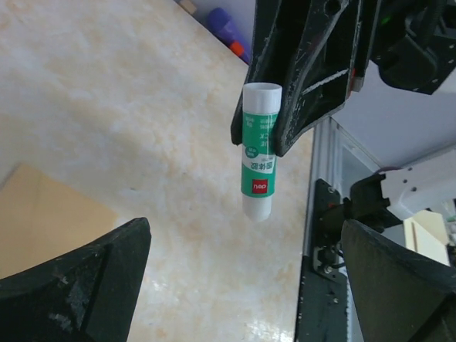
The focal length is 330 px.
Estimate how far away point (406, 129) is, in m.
0.807
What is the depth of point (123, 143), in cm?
42.5
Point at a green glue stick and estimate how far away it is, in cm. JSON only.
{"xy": [261, 93], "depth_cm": 16.1}
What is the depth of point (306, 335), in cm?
50.7
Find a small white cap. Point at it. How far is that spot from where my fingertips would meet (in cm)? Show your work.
Where the fingertips would meet: at (243, 228), depth ≈ 14.9 cm
Small white cap: at (257, 206), depth ≈ 19.1 cm
Forward = object depth - fingertip depth = 19.1 - 14.9 = 4.2 cm
Right of the fingertips ≈ 0.8 cm
Down from the fingertips ≈ -0.7 cm
Total distance = sqrt(forward^2 + right^2 + down^2) = sqrt(4.2^2 + 0.8^2 + (-0.7)^2) = 4.3 cm
